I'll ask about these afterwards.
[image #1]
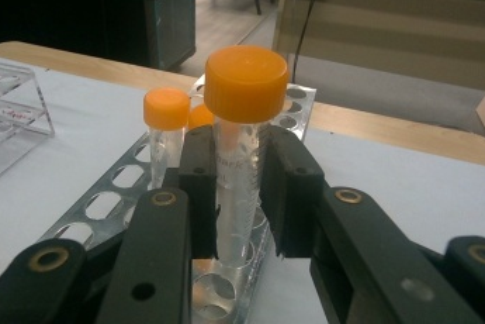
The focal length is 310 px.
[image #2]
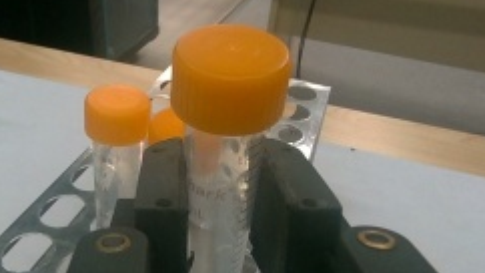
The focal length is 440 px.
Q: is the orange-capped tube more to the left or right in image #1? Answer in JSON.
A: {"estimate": "left"}
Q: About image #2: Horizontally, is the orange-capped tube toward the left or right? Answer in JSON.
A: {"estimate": "left"}
